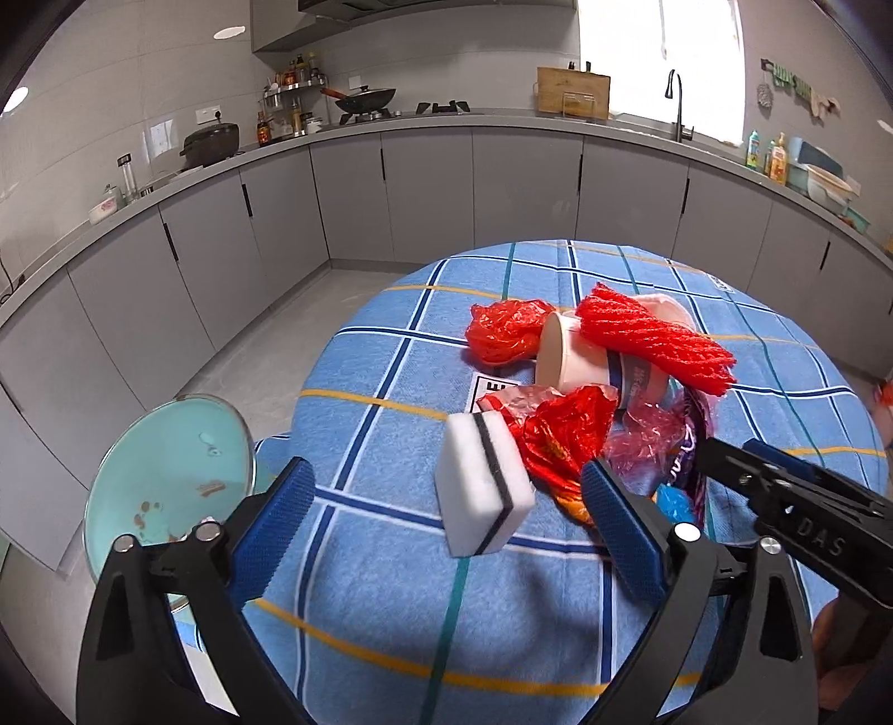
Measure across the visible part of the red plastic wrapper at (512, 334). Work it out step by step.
Actual size ≈ 4.7 cm
Edge pixels: (507, 300), (516, 360)
Size in the image = sqrt((516 - 507)^2 + (360 - 300)^2) = 61 px
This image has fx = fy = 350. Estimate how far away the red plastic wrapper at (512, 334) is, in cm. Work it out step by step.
Depth = focal length * actual size / size in the image = 350 * 4.7 / 61 = 27.0 cm
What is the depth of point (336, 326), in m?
1.421
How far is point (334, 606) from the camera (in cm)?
13.5
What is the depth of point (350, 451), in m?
0.207
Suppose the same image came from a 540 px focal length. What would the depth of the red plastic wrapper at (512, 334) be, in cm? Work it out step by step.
Depth = focal length * actual size / size in the image = 540 * 4.7 / 61 = 41.6 cm
